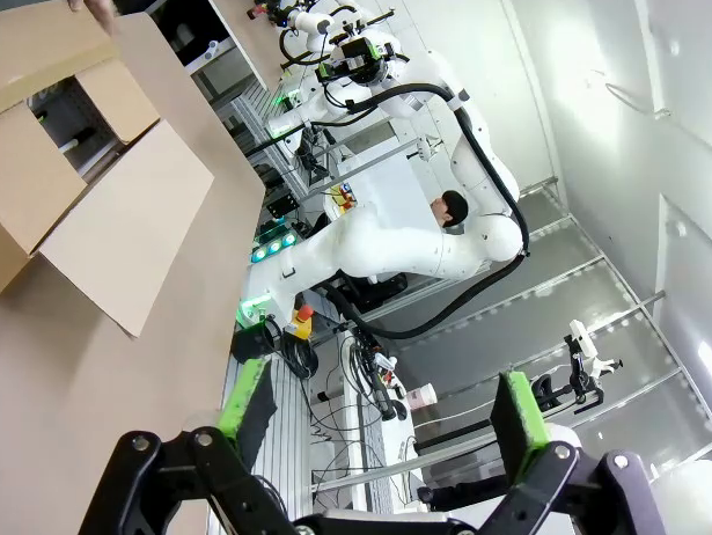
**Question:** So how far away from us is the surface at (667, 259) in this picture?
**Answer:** Approximately 2106 mm.

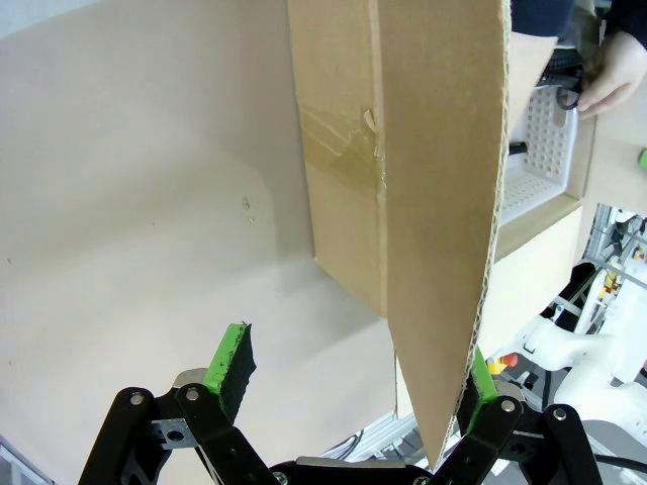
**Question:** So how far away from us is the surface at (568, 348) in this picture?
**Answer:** Approximately 682 mm.

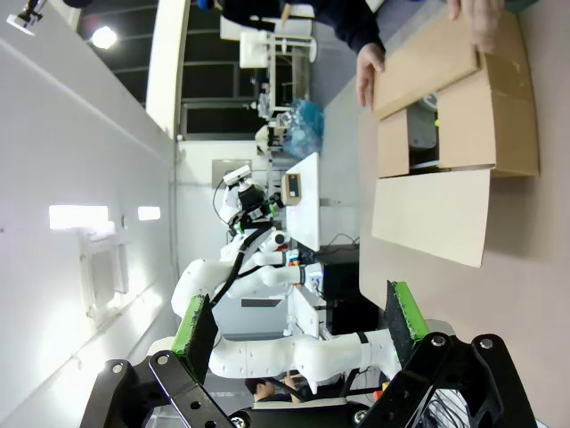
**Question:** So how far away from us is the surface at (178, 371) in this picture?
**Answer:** Approximately 96 mm.

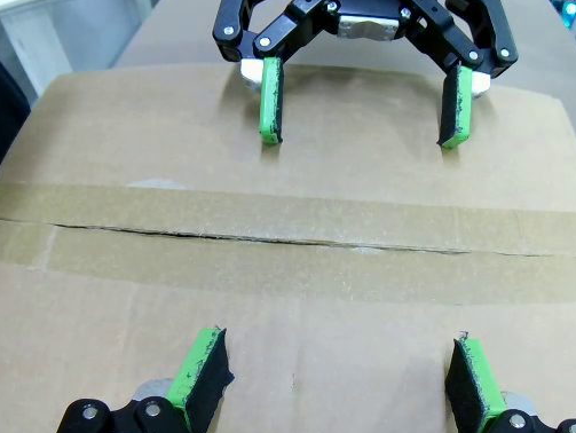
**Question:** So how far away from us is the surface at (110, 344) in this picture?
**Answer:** Approximately 157 mm.

